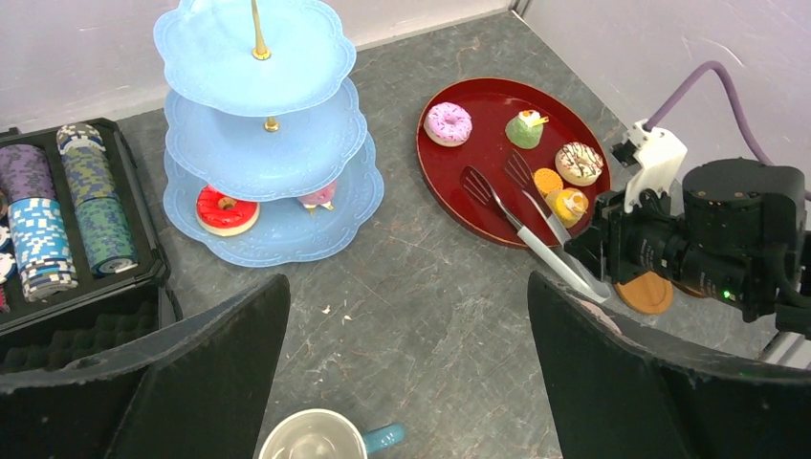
Input: Splitting the picture with one vertical line so the red doughnut and the pink pastry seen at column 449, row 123 land on different sides, which side gets the red doughnut: left or right?
Output: Left
Input: Would pushing the red doughnut to the right, as seen from the camera, move it toward the pink pastry?
Output: Yes
